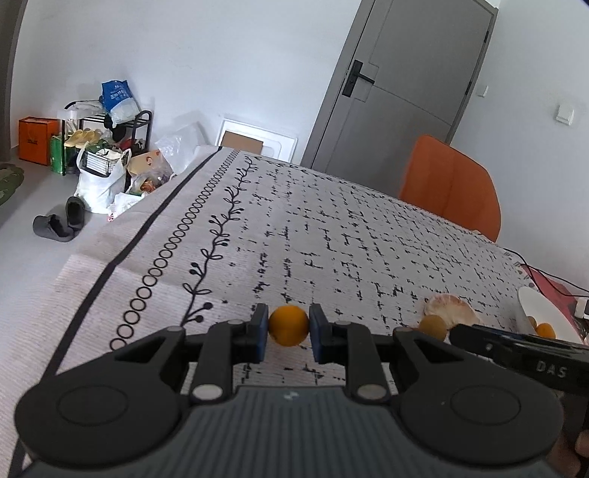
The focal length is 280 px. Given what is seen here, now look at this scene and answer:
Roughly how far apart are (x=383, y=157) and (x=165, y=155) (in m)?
1.317

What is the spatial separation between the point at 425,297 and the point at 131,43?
1.978 meters

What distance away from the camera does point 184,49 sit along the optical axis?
4.229ft

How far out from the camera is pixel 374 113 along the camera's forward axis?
1.522m

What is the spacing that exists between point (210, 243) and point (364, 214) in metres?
0.245

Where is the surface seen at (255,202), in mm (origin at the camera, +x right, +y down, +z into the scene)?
(-45, -42, 322)

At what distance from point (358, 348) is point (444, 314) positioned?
204mm

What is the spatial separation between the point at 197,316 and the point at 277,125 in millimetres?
1588

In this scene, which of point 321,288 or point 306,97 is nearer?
point 321,288

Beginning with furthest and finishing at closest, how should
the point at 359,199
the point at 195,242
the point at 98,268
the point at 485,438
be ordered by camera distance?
the point at 359,199 → the point at 195,242 → the point at 98,268 → the point at 485,438

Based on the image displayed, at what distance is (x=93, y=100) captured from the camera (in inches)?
51.49

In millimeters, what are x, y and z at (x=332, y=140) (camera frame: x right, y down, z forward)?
(233, -595, 1617)

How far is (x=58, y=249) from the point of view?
98.5 centimetres

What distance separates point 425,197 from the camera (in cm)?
74.0

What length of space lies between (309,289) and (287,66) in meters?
1.553

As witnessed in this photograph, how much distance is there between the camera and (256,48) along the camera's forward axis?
1321 mm

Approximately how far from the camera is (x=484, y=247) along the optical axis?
0.486 m

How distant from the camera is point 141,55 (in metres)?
1.268

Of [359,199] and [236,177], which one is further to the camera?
[359,199]

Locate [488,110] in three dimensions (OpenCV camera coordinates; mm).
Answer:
(1147, -767, 1228)

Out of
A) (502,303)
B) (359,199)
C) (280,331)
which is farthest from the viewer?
(359,199)

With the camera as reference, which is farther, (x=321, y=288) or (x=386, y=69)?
(x=386, y=69)

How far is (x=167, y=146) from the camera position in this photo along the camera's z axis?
4.490ft
